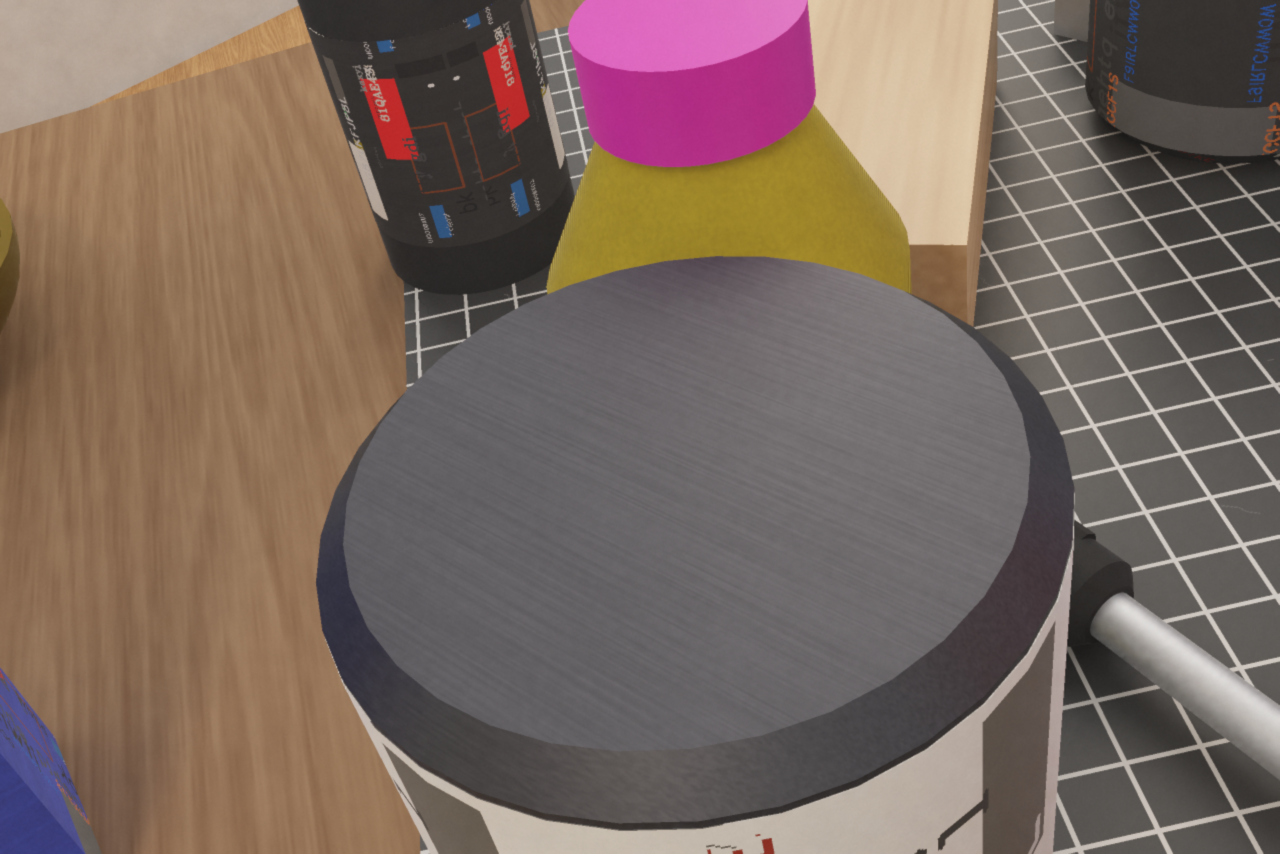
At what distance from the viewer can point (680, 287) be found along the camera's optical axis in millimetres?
152

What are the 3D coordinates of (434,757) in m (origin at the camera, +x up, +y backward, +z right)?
(-0.028, -0.115, -0.017)

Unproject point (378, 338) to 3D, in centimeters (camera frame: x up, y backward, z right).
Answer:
(2.2, -34.4, -6.6)

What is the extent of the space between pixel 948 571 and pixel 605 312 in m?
0.05

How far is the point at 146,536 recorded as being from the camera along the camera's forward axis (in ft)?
1.00

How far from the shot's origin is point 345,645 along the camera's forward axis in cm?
12.5

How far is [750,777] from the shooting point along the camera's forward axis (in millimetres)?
107

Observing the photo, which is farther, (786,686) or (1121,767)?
(1121,767)

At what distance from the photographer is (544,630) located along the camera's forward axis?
11.9cm

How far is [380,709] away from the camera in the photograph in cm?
11.9

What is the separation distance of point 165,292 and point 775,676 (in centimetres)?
30.6

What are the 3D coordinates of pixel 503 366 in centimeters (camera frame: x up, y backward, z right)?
(0.7, -14.7, -1.5)

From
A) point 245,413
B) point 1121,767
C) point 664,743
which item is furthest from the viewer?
point 245,413

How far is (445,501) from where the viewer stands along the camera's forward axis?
0.437 ft

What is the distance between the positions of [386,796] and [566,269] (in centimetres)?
10.9

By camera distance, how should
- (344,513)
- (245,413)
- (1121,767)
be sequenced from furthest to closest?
1. (245,413)
2. (1121,767)
3. (344,513)

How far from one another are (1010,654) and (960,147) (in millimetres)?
203

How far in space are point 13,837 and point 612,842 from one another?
14.8 centimetres

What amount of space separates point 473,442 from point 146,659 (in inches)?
6.57

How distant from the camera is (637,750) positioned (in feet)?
0.35

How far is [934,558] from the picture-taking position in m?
0.12

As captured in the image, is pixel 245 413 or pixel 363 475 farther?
pixel 245 413
